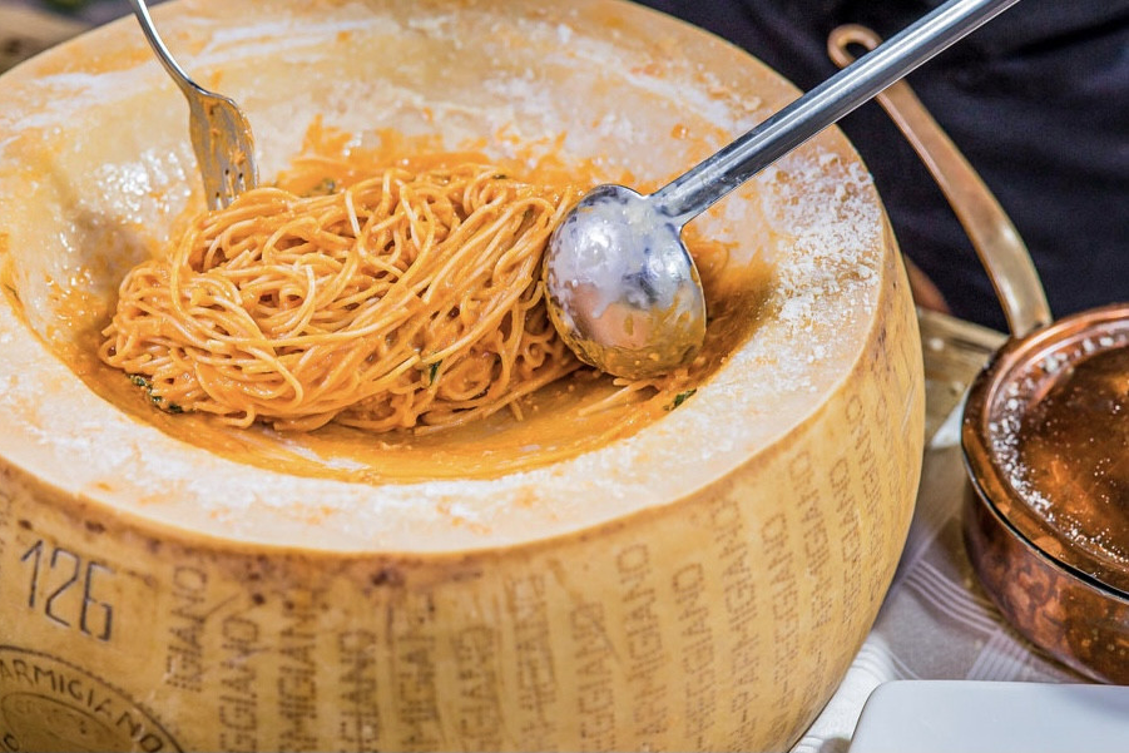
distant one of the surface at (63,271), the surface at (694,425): The surface at (63,271).
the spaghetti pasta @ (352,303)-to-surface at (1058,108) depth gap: 269 mm.
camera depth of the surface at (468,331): 717 mm.
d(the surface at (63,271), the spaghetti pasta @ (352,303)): 120 mm.
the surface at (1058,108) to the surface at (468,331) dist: 447 mm.
